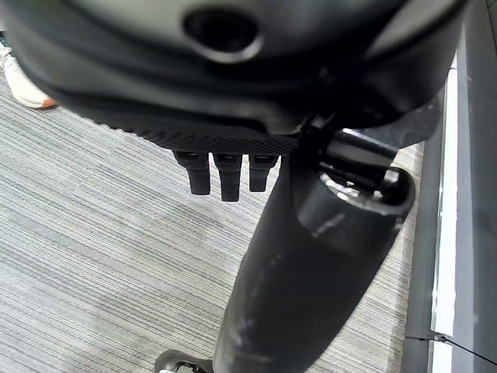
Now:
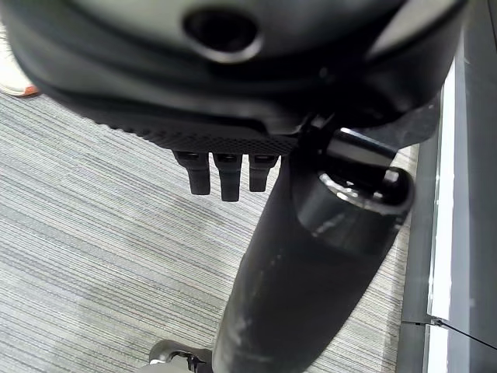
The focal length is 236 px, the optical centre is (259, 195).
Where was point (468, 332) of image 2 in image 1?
[472, 348]
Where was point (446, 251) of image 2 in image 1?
[450, 266]
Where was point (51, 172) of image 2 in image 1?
[65, 182]
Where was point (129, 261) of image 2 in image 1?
[137, 270]
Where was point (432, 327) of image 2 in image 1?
[435, 343]
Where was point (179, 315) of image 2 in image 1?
[185, 325]
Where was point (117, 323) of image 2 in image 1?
[124, 332]
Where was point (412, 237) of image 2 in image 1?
[416, 251]
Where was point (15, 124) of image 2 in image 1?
[32, 135]
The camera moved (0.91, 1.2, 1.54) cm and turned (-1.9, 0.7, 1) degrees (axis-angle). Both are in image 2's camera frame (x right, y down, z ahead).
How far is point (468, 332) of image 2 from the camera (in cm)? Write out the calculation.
Same point in image 1: (472, 348)
Lens distortion: small
Corrected for the turn = (472, 348) rotated by (1.9, -0.7, -1) degrees = (465, 332)
Shift in x = 465 − 468 = -3 px, too small to triangulate
Depth ≈ 53.9 cm
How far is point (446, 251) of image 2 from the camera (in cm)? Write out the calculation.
Same point in image 1: (450, 266)
Lens distortion: small
Corrected for the turn = (450, 266) rotated by (1.9, -0.7, -1) degrees = (445, 254)
Shift in y = 254 − 251 = 3 px, too small to triangulate
Depth ≈ 60.9 cm
